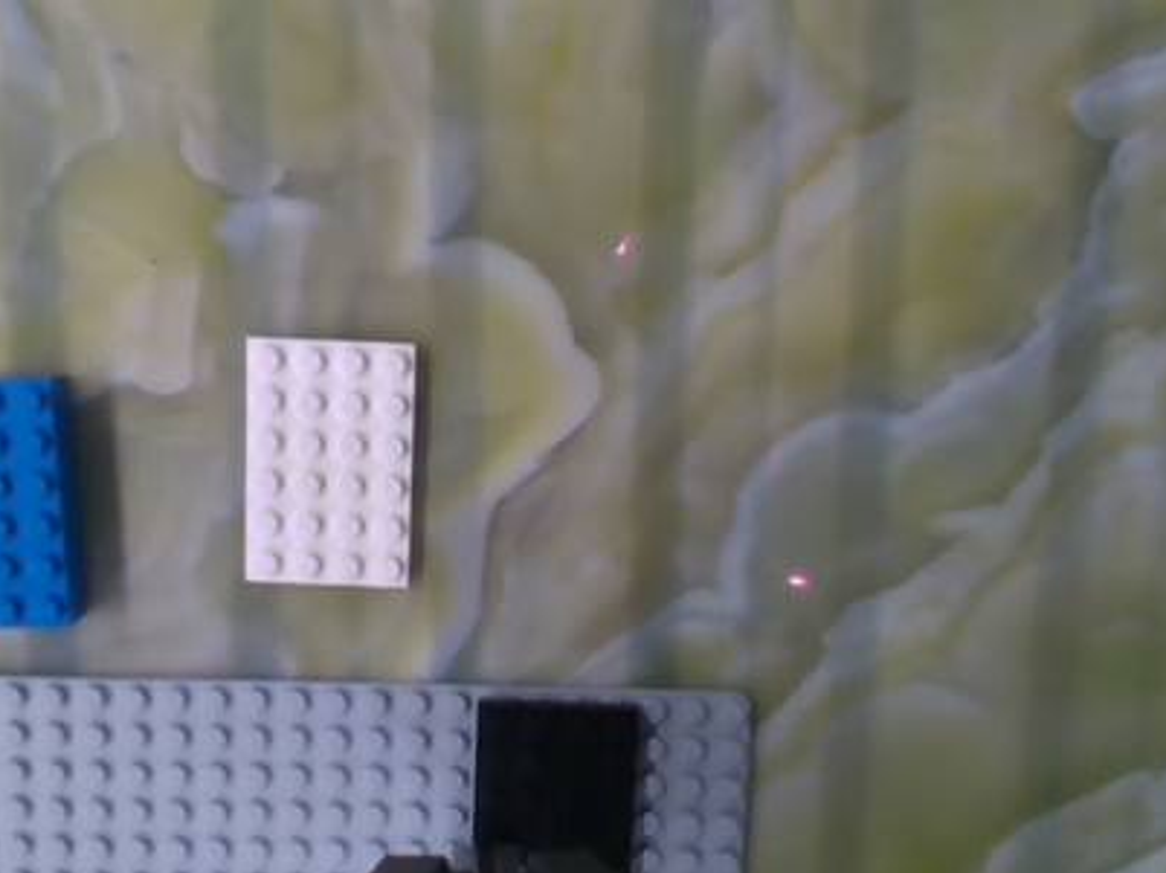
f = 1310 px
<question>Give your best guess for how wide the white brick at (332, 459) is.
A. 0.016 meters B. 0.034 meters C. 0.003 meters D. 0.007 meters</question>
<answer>B.</answer>
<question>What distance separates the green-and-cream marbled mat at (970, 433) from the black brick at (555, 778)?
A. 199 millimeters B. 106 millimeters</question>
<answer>B.</answer>
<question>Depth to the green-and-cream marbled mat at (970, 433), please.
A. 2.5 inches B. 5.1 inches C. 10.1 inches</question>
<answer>C.</answer>
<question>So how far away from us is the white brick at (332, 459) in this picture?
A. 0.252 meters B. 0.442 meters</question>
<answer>A.</answer>
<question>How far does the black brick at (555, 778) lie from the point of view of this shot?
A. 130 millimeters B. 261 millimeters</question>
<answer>B.</answer>
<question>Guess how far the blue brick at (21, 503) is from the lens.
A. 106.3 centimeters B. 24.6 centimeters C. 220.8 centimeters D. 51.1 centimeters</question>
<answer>B.</answer>
